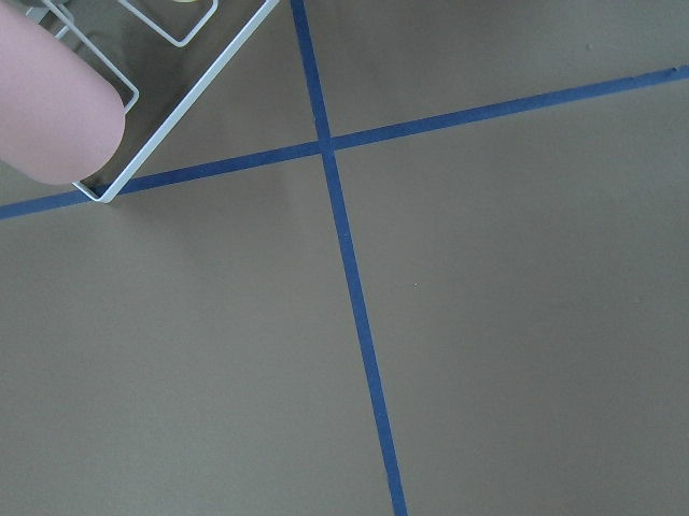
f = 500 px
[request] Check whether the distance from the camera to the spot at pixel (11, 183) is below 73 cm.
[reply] Yes.
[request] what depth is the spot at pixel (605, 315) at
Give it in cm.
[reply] 37.5
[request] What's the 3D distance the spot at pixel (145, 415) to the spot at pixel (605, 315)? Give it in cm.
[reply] 35.4
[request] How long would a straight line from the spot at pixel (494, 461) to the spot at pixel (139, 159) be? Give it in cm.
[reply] 34.9
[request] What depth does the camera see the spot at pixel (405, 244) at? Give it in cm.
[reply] 37.5
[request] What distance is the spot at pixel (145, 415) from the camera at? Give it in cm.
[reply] 37.8
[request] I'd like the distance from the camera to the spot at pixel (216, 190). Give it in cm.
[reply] 37.5
